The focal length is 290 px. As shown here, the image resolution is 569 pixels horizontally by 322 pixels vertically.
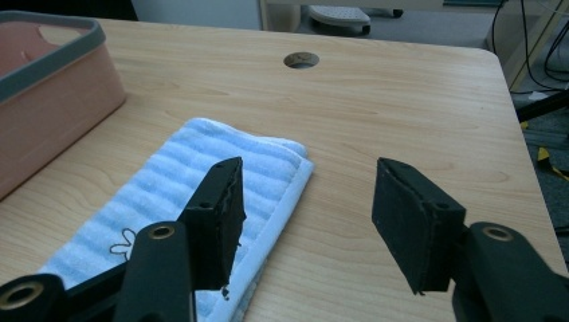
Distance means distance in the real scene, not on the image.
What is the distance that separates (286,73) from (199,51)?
0.514 feet

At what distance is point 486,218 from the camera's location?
215 millimetres

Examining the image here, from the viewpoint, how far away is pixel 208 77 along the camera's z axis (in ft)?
1.266

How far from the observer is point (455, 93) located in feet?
1.068

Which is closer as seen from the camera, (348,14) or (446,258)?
(446,258)

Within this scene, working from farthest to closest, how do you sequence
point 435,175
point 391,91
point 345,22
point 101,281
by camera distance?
point 345,22 → point 391,91 → point 435,175 → point 101,281

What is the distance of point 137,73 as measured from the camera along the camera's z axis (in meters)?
0.410

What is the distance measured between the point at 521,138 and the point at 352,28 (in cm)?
171.8

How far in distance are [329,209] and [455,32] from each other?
1.897 metres

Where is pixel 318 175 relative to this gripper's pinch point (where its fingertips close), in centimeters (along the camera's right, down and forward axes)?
(2.1, 0.6, 14.2)

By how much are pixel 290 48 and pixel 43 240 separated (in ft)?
1.189

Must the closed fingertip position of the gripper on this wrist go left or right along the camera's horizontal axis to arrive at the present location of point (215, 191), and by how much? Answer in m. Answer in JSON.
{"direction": "left", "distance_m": 0.027}

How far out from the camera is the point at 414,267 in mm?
74

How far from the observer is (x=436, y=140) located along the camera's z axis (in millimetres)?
276

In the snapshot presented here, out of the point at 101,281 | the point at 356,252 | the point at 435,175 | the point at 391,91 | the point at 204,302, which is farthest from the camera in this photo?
the point at 391,91

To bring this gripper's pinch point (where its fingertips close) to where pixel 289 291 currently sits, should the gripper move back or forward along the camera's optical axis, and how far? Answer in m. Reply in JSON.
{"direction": "forward", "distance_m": 0.075}

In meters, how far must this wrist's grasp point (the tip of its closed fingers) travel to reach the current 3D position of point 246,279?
0.098

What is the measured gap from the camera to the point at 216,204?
72 mm

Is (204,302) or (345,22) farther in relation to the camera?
(345,22)

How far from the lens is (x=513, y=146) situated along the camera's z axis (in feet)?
0.863

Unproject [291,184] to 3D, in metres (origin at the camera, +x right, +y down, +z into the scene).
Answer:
(0.006, 0.019, 0.228)

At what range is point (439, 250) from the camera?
6.9 centimetres

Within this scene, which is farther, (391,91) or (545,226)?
(391,91)

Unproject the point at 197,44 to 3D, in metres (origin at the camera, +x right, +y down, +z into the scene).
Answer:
(-0.136, -0.183, 0.460)

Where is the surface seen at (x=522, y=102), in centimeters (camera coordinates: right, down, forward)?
(101.1, -24.6, 122.5)

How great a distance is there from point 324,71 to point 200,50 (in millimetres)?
200

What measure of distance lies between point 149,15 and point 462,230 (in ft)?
5.956
